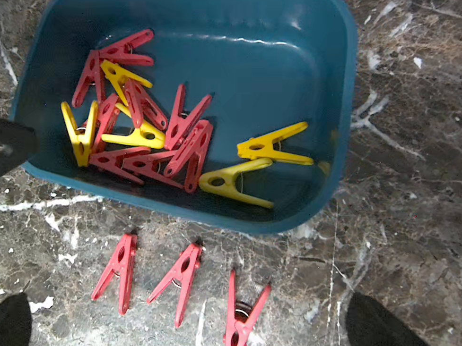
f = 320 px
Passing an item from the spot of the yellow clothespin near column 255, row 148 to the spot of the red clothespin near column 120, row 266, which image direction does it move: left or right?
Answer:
Left.
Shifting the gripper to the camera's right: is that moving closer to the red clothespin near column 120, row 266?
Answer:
No.
